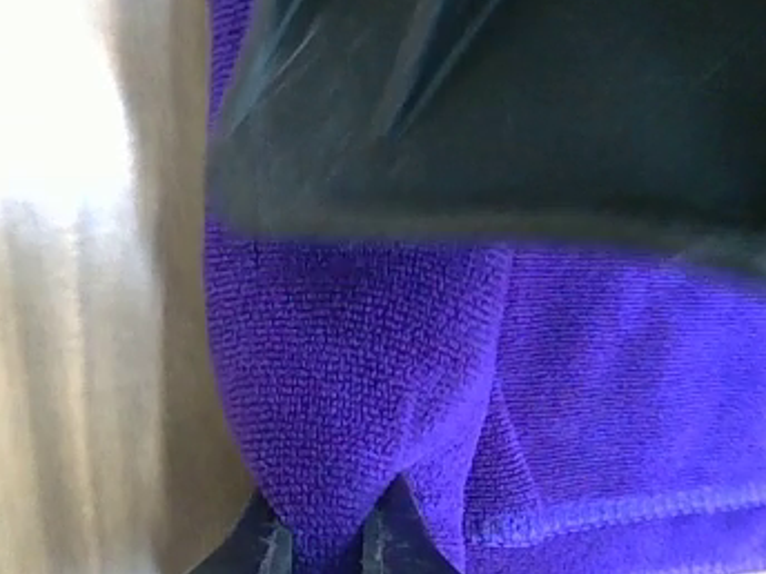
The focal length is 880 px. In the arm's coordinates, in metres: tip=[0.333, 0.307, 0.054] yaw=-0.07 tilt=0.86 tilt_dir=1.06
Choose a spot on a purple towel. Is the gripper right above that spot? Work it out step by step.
Purple towel: at (604, 423)
Going straight down, the gripper lands at: (288, 466)
Gap right in the picture ≈ 0.075 m
Gap up in the picture ≈ 0.002 m
Picture right, in the arm's axes = (cos(yaw), sin(yaw)) = (cos(-0.07), sin(-0.07)) = (0.998, -0.070)
Picture up, in the arm's axes = (-sin(yaw), cos(yaw)) = (0.070, 0.998)
Move = gap right × picture right + gap up × picture up = 0.075 × (0.998, -0.070) + 0.002 × (0.070, 0.998) = (0.075, -0.003) m
Goal = tip + move = (0.333, 0.307) + (0.075, -0.003) = (0.408, 0.304) m
Distance to move = √(0.075² + (-0.003)²) = 0.075 m
Lined up (within 0.02 m)? 0.075 ≥ 0.02, so no
